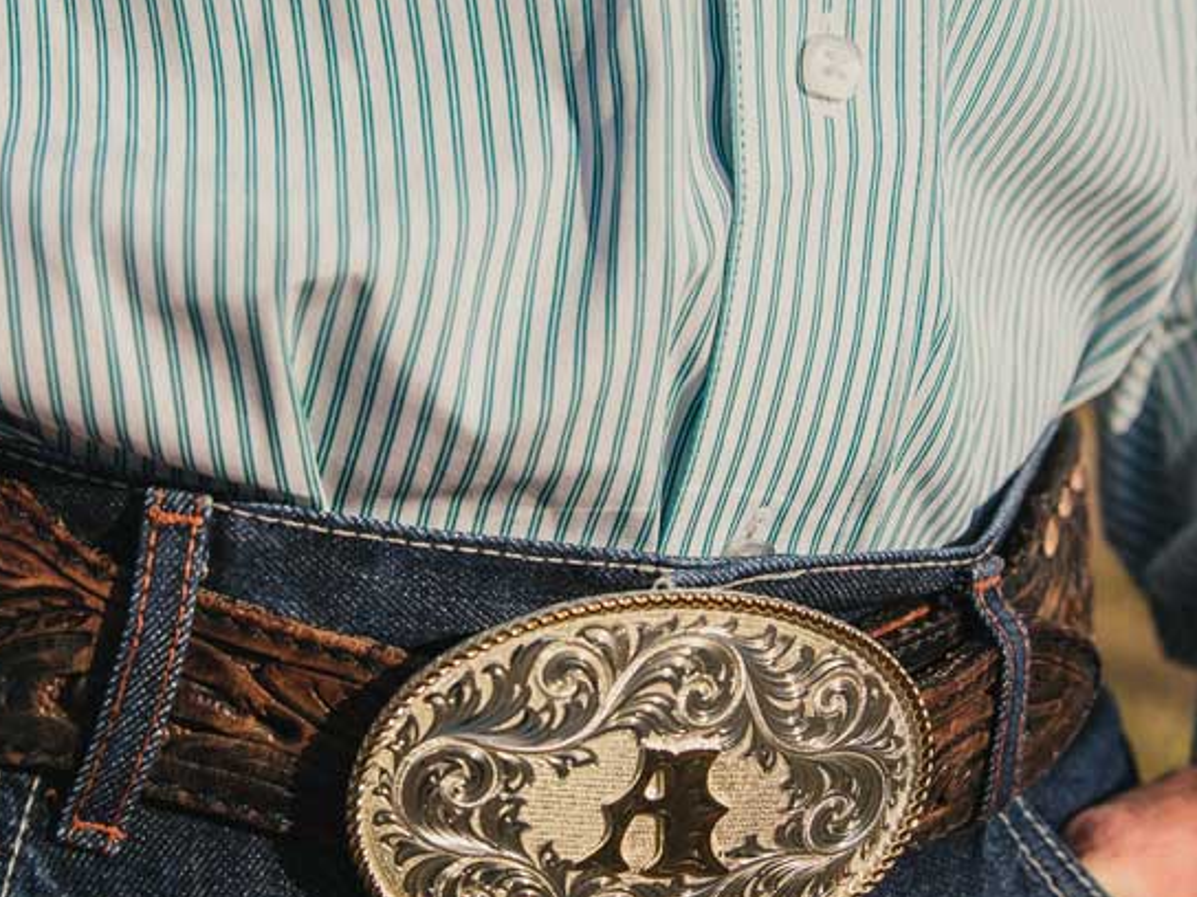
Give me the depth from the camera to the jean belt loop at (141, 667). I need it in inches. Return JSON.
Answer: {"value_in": 20.8}
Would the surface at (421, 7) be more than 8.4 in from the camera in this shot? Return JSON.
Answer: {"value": true}
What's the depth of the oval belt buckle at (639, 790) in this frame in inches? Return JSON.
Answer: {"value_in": 21.4}
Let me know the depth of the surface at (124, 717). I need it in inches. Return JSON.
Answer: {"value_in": 20.9}
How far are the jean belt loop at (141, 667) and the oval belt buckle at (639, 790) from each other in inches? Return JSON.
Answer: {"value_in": 3.4}
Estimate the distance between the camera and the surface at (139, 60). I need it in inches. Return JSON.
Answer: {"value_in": 20.9}
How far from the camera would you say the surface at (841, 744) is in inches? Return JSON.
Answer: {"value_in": 22.0}
